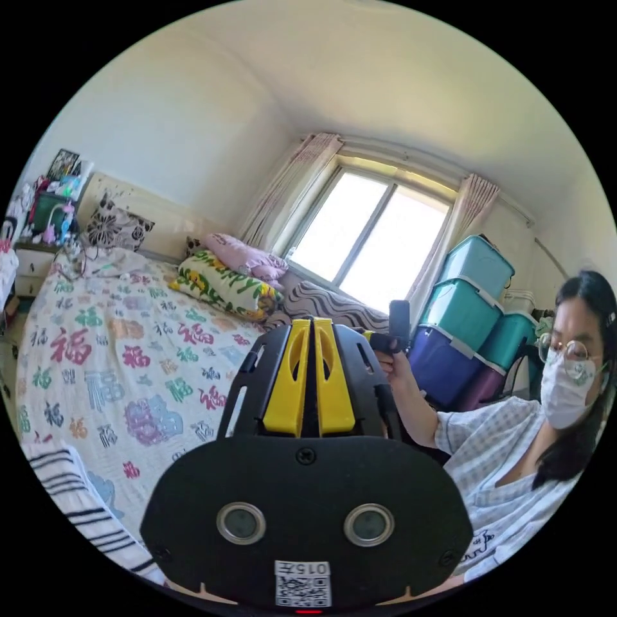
How far is the spot at column 407, row 213 to the spot at column 429, row 173 in meters?
0.54m
Depth-wise, the spot at column 407, row 213 or the stacked storage boxes seen at column 469, row 290: which comes first?
the stacked storage boxes seen at column 469, row 290
The spot at column 230, row 226 or the spot at column 400, row 219: which one is nearer the camera?
the spot at column 400, row 219
the spot at column 263, row 184 or the spot at column 296, row 305 nearer to camera
the spot at column 296, row 305
